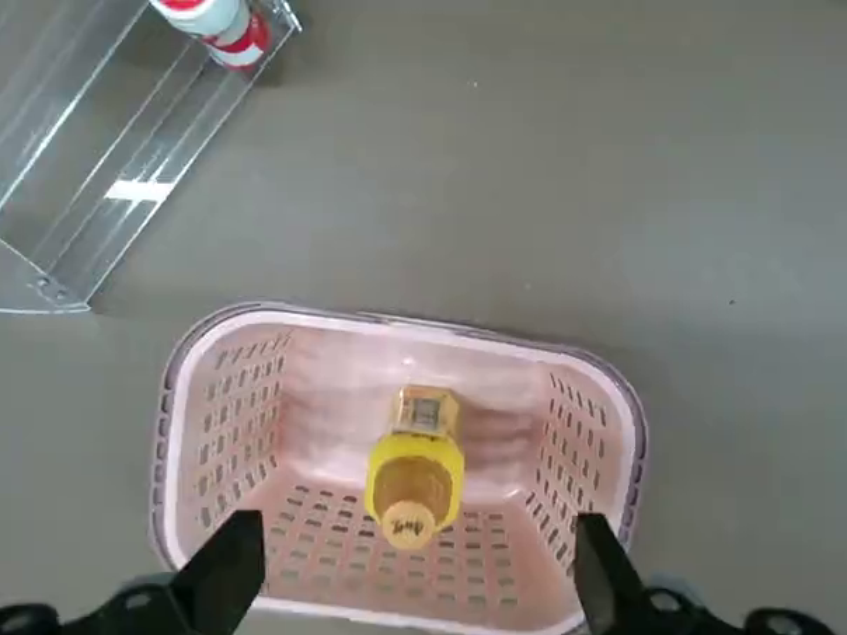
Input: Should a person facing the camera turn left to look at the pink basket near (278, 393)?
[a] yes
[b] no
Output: [b]
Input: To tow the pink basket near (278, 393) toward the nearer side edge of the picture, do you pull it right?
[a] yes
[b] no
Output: [b]
